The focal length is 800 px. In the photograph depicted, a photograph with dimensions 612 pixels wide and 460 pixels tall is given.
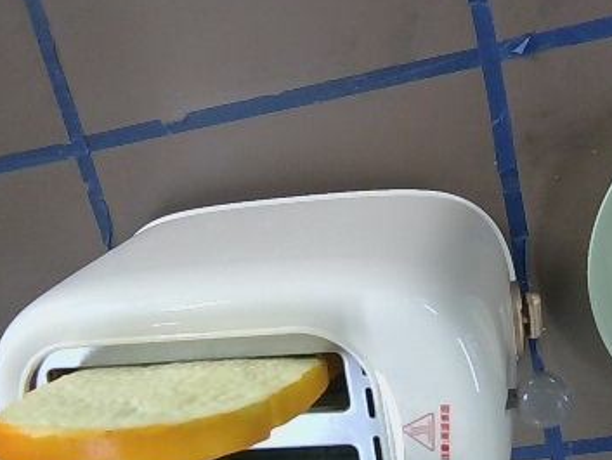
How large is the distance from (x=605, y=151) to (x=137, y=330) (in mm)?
259

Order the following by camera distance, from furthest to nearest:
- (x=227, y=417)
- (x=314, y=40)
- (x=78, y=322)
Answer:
(x=314, y=40)
(x=78, y=322)
(x=227, y=417)

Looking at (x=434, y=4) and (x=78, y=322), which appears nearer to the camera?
(x=78, y=322)

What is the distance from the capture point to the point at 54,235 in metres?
0.52

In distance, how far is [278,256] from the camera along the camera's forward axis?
13.83 inches

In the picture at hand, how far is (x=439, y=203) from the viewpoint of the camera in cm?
42.0

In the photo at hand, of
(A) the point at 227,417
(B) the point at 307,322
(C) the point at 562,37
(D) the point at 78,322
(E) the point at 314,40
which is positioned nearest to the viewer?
(A) the point at 227,417

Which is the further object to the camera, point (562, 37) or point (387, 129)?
point (387, 129)

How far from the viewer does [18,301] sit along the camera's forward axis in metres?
0.54

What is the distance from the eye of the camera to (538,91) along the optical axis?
42.2 centimetres

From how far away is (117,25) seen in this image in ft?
1.55

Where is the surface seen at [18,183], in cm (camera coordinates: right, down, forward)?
(-17.5, -2.8, 51.6)

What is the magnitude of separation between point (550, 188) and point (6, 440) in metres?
0.30

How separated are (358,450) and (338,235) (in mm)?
98

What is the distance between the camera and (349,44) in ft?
1.45

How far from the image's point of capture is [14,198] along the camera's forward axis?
520 mm

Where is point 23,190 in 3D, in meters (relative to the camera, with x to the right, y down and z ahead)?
(-0.172, -0.024, 0.516)

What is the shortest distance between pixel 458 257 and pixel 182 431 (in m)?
0.15

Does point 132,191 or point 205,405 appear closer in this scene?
point 205,405

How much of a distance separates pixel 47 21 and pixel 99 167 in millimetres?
86

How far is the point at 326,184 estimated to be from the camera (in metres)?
0.47

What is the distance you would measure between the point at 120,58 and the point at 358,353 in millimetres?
254

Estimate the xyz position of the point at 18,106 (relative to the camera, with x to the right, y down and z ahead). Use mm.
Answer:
(-169, -72, 502)
